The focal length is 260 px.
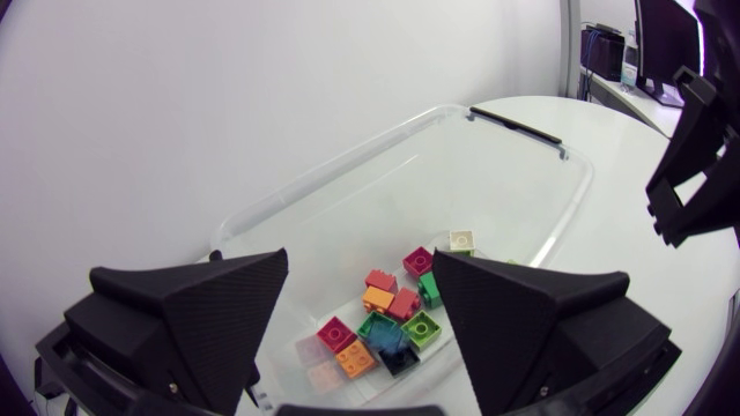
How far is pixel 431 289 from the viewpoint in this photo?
262 millimetres

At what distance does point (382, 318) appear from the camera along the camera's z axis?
259mm

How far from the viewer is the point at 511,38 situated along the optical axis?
68.3 centimetres

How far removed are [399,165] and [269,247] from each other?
0.500ft

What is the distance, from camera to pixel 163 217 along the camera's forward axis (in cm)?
36.1

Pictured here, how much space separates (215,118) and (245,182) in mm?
126

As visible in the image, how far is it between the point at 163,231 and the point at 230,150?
19.6 centimetres

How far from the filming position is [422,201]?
310 millimetres

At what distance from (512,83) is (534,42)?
0.271 meters

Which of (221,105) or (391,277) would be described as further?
(221,105)

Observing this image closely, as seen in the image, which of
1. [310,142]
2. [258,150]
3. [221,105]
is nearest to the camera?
[221,105]

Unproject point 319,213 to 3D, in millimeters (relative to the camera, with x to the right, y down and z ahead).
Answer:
(-36, 23, 239)

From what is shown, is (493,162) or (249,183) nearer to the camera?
(493,162)

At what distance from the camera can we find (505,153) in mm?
233

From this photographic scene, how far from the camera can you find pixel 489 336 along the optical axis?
0.063 meters

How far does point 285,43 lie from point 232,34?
89mm

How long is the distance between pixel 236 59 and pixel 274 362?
1.293 ft

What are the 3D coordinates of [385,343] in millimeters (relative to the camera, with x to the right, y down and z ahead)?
(26, 155, 229)

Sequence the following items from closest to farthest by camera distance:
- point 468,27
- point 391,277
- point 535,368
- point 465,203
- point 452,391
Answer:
point 535,368
point 452,391
point 391,277
point 465,203
point 468,27

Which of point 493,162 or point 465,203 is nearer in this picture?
point 493,162

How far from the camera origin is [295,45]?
0.380m

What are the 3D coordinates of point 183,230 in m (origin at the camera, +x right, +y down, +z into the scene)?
(-0.317, 0.076, 0.392)

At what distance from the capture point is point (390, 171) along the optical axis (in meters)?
0.267
